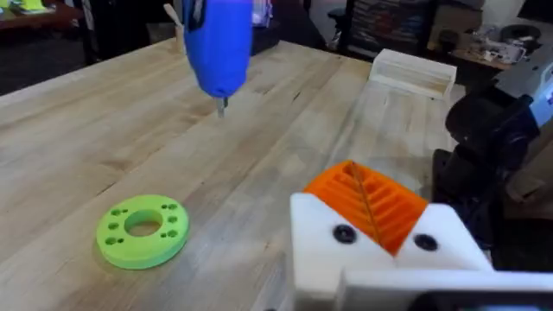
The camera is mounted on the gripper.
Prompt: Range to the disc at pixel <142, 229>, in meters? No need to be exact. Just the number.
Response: 0.33

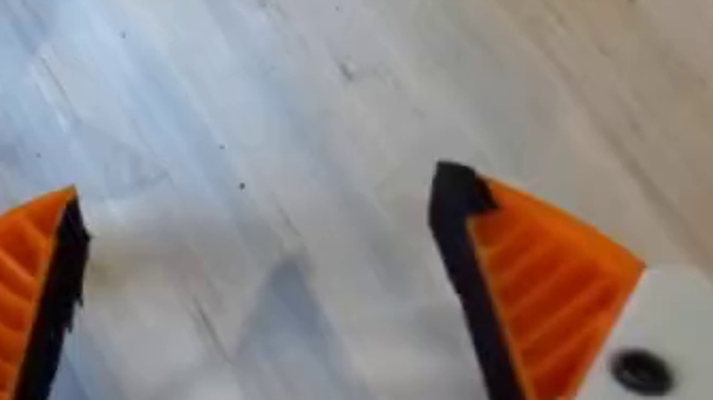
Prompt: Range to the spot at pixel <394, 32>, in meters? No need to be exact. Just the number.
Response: 0.38

